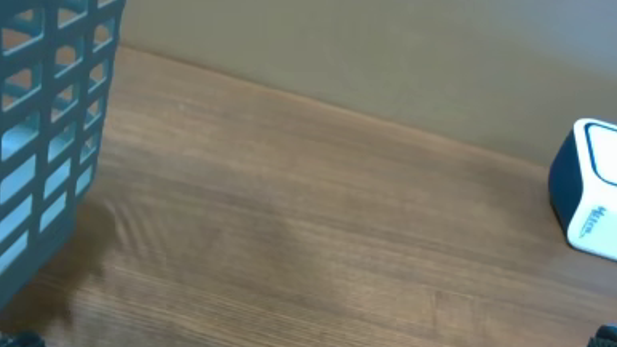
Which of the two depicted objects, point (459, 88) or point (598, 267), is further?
point (459, 88)

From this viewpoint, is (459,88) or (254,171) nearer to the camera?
(254,171)

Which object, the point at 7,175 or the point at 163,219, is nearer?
the point at 7,175

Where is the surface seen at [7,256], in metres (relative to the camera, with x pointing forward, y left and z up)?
(0.249, 0.143, -0.039)

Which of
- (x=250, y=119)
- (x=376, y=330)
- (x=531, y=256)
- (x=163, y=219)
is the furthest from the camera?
(x=250, y=119)

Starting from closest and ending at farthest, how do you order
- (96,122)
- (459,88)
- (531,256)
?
(96,122), (531,256), (459,88)

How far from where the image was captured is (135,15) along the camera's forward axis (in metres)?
0.610

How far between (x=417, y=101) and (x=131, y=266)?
0.393m

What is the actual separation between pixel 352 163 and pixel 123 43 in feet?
1.065

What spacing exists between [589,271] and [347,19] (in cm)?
35.1

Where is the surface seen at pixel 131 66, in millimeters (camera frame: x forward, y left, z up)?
(582, 196, 119)

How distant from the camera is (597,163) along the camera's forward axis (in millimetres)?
474

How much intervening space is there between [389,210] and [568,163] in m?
0.198

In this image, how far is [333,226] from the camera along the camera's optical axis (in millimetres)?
417

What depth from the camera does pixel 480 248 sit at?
43.9 centimetres

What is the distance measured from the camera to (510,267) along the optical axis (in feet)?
1.398

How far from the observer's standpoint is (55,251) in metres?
0.313

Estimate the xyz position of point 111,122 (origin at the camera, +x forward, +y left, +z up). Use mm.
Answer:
(472, 177, 46)

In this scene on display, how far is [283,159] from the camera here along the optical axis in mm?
490

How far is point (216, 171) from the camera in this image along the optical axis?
44.6 cm

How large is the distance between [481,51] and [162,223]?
0.393m

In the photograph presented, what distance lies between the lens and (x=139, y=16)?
0.610m

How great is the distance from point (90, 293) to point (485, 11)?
46.6 centimetres
